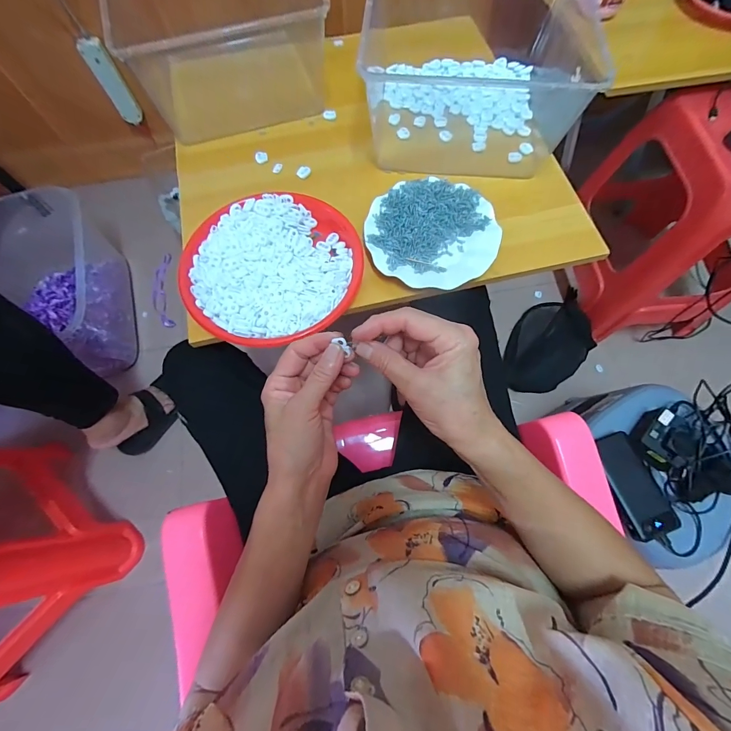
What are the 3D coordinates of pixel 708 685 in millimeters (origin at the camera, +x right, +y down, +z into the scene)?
(183, 170, 186)

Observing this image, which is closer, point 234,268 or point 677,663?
point 677,663

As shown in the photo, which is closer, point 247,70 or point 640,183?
point 247,70

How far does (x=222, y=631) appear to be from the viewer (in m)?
0.295

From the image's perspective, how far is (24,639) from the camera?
0.624 metres

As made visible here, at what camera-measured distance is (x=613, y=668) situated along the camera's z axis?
0.173 meters

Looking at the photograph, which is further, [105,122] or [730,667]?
[105,122]

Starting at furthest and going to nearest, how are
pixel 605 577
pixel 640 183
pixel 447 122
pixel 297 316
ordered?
pixel 640 183 > pixel 447 122 > pixel 297 316 > pixel 605 577

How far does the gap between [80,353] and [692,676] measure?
1102 mm

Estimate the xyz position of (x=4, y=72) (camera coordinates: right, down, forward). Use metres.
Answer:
(-0.846, -0.688, 0.818)

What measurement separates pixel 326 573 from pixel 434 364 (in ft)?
0.718

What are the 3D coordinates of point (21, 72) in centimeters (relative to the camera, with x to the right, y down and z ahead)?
(-85.2, -72.6, 86.4)

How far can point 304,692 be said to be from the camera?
23.1 cm

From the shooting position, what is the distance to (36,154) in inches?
38.82

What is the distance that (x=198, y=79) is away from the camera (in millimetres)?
556

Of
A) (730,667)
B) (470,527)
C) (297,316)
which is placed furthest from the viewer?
(297,316)

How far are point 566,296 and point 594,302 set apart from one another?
14.2 cm

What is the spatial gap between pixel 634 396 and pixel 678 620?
49.0 centimetres

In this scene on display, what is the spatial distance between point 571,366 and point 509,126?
23.31 inches

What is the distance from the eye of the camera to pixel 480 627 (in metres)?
0.226

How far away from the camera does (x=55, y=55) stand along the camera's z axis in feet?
3.056

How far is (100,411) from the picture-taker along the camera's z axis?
0.742 m

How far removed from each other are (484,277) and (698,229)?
18.83 inches
